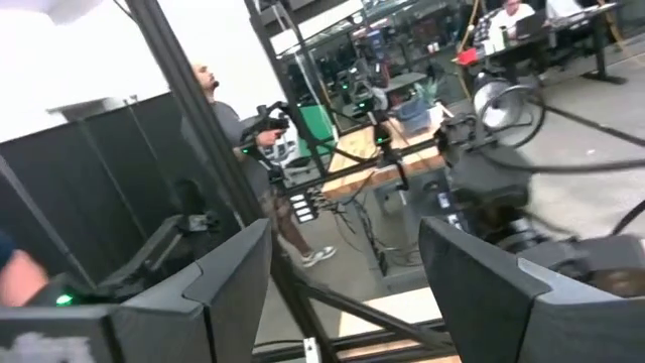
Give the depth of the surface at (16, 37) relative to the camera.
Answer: ~2619 mm
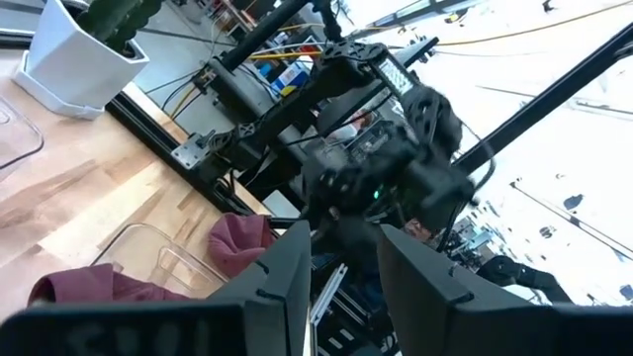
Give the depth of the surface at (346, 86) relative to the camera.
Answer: ~578 mm
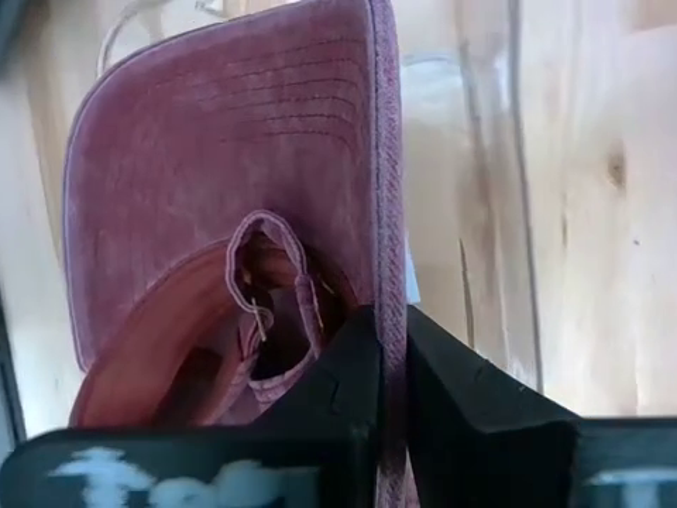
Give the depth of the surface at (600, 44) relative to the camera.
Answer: ~230 mm
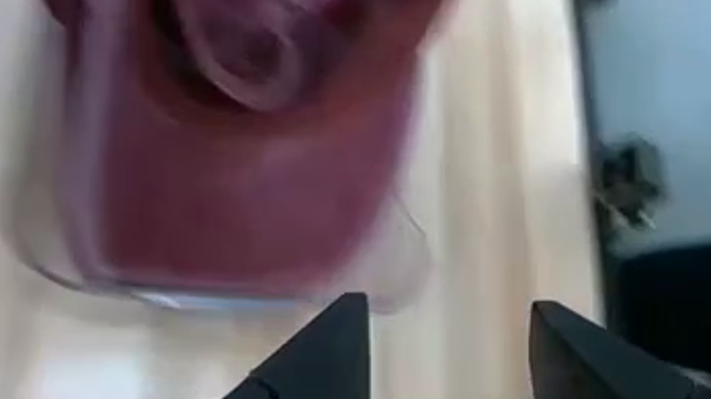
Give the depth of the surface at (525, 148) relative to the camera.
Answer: ~499 mm
